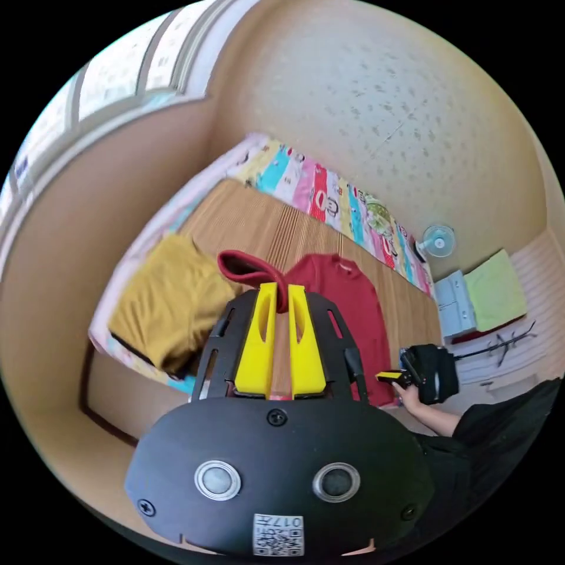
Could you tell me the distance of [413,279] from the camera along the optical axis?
1.285 meters

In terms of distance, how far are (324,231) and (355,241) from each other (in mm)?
274

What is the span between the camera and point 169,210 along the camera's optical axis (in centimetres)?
60.0

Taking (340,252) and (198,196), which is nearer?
(198,196)

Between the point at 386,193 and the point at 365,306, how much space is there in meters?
1.372

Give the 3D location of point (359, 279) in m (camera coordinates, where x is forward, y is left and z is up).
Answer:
(0.926, -0.438, 0.049)

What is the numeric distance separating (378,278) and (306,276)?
1.933ft

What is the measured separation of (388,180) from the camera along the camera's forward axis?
1.271 meters

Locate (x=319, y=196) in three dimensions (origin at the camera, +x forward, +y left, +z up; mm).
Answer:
(1092, -252, 661)

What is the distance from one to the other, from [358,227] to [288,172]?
2.208 feet

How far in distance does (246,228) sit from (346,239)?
651mm

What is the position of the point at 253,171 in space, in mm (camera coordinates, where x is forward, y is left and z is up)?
(911, 204, 750)

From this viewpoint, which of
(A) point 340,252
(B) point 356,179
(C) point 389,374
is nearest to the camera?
(C) point 389,374

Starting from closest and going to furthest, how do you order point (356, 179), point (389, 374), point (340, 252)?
point (389, 374) → point (340, 252) → point (356, 179)

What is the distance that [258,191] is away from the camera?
855 millimetres

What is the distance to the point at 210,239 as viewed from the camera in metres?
0.639

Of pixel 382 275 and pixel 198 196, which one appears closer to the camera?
pixel 198 196

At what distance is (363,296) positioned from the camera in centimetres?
89.3

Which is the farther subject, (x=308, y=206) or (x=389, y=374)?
(x=308, y=206)

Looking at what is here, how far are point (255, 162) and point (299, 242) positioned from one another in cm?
71.1

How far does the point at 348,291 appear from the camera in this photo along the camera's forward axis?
2.821 ft

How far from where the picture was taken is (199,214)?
65.4 centimetres

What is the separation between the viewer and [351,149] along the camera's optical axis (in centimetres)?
113.5
